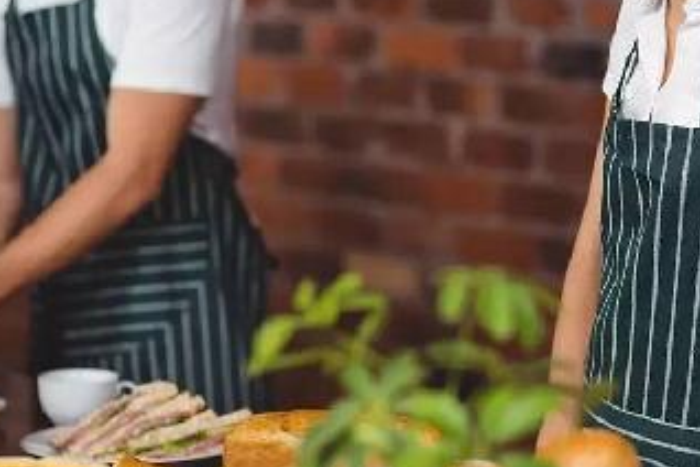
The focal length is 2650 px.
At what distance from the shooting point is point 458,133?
4654 millimetres

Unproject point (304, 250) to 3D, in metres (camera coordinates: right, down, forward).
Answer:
(-0.08, 0.03, 4.98)

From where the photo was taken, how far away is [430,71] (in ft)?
15.4

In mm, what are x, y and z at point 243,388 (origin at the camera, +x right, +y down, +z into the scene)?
(-151, 219, 3759)

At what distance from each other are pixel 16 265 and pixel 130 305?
24 centimetres

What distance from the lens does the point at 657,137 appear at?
2.74m

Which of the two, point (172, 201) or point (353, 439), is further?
point (172, 201)

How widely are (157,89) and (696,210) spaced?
1.08m

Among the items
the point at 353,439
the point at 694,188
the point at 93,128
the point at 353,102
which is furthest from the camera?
the point at 353,102

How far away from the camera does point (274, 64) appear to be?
5015 millimetres

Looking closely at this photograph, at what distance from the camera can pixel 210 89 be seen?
11.9ft

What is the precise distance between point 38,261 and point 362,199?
1.37 meters

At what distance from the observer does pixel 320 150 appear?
4.94 meters

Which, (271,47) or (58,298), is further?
(271,47)

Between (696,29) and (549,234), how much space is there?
5.81 feet

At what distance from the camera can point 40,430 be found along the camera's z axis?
307 cm

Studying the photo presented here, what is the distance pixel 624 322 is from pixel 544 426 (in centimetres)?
16

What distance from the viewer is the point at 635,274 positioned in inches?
110

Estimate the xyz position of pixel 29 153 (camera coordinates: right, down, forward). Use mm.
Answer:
(-462, -116, 3820)

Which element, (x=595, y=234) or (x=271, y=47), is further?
(x=271, y=47)

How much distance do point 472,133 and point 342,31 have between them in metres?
0.39

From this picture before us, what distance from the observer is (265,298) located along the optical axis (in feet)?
12.7

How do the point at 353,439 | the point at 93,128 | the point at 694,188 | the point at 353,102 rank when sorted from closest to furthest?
the point at 353,439 → the point at 694,188 → the point at 93,128 → the point at 353,102
